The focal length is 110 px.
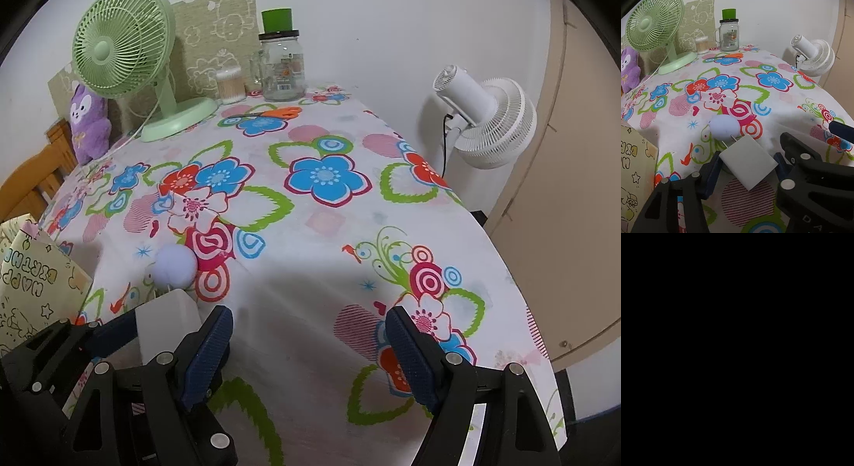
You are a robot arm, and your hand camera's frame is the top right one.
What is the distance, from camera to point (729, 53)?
359mm

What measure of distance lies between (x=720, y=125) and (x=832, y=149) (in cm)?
16.1

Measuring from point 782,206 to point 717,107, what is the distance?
0.158 m

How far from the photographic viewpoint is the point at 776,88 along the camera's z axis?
0.204m

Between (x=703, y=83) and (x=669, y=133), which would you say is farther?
(x=703, y=83)

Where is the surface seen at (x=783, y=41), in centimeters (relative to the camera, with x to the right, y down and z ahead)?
(28.2, -49.5, 54.9)

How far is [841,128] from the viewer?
9.4cm

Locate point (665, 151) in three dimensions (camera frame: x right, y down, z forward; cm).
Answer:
(-10.6, 4.7, 12.8)

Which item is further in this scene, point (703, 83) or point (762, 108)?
point (703, 83)

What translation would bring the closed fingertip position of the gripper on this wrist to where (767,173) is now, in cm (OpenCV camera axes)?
(1.5, 0.5, -4.2)

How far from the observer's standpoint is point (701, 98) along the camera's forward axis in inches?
7.62

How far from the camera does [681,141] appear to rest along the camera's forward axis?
5.43 inches

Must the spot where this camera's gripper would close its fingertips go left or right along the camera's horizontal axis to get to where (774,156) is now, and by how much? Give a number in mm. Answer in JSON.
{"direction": "right", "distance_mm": 26}

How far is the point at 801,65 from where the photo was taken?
546 millimetres

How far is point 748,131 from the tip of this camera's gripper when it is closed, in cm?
3.0

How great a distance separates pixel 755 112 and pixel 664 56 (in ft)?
1.722

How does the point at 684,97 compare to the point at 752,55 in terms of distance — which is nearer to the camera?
the point at 684,97

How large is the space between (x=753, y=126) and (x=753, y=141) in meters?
0.042

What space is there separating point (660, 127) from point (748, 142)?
0.153 m

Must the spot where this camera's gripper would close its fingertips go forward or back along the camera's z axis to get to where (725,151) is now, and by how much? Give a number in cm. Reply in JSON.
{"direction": "back", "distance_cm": 2.5}

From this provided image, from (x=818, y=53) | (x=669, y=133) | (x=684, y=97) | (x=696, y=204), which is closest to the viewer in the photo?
(x=696, y=204)

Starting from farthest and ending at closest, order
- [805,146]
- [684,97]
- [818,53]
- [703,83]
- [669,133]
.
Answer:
[818,53] > [703,83] > [684,97] > [669,133] > [805,146]

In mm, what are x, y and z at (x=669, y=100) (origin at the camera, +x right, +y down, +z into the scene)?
(-145, -36, 201)

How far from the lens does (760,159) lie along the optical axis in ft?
0.310

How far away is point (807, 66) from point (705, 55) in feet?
1.812

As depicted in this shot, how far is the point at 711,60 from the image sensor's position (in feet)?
1.080

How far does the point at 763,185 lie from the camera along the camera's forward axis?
98 mm
